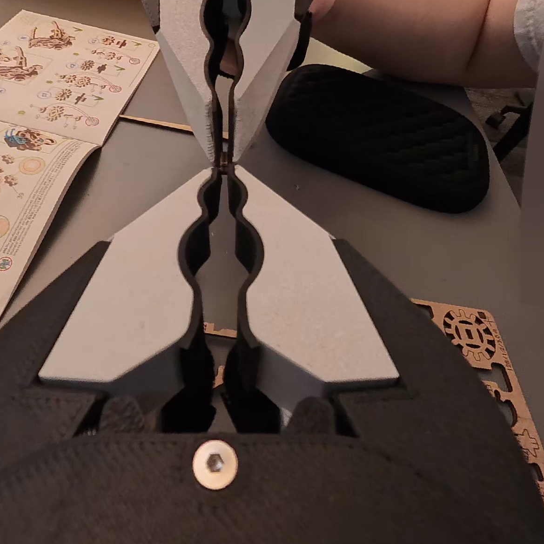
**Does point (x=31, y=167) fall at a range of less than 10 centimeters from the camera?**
nope

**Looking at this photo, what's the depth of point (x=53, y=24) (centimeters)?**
approx. 29.9 centimeters

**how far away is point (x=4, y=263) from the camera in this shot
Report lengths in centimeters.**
approx. 18.8 centimeters

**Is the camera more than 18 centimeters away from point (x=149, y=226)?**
nope

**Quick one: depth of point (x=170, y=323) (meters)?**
approx. 0.075 meters

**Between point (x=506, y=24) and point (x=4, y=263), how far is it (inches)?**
approx. 16.8 inches

